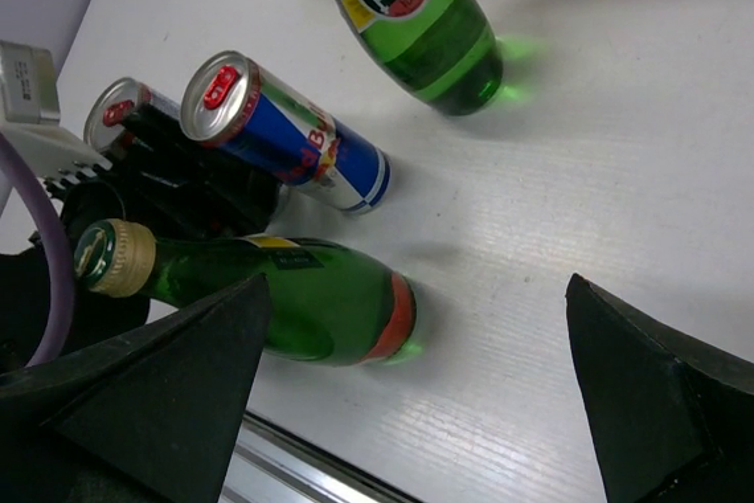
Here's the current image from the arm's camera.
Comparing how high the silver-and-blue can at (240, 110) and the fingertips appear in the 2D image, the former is higher.
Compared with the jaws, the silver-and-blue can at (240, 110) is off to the left.
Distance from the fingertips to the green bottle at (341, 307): 0.118 m.
